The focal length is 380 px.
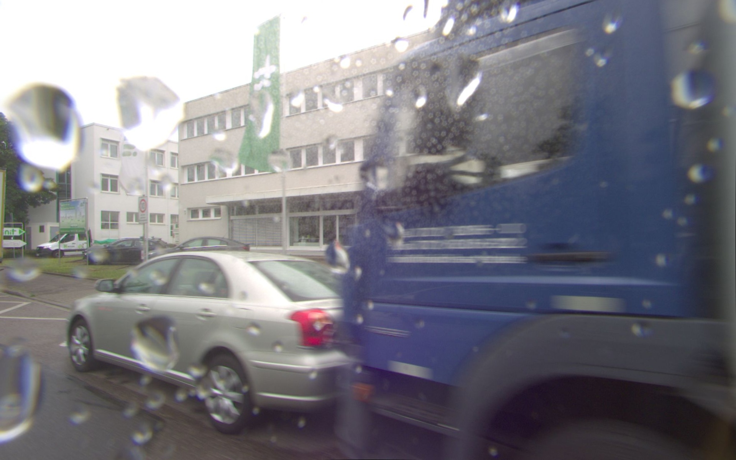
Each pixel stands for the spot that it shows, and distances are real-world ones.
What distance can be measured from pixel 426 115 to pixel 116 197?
47.7 m

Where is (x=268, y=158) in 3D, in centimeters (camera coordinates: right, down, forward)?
(-261, -197, 982)

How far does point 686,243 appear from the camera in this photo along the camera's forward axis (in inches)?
51.1

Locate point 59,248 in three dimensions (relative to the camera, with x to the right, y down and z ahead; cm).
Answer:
(-2598, 92, 3166)

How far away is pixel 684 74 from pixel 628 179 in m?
0.42

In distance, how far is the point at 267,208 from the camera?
33.1 m

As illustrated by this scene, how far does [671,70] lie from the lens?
4.49 ft

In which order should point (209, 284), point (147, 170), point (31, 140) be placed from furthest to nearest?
point (31, 140), point (147, 170), point (209, 284)

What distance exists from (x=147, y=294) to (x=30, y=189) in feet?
143

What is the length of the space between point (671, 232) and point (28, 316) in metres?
10.6

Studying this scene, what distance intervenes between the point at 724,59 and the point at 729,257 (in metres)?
0.74

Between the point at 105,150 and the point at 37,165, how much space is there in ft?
20.4

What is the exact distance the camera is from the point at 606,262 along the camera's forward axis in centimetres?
138

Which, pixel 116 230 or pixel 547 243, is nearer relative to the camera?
pixel 547 243

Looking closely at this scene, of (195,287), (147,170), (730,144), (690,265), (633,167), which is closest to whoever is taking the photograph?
(690,265)

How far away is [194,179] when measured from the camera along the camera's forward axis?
3341 centimetres

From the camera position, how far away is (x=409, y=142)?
75.3 inches

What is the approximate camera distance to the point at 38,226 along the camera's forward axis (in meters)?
35.8

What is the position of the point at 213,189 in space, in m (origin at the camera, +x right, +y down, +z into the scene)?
(-12.48, -3.64, 30.30)

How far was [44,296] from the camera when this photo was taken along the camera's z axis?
34.4ft

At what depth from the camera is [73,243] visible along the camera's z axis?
32476 millimetres

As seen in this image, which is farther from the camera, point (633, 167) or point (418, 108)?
point (418, 108)
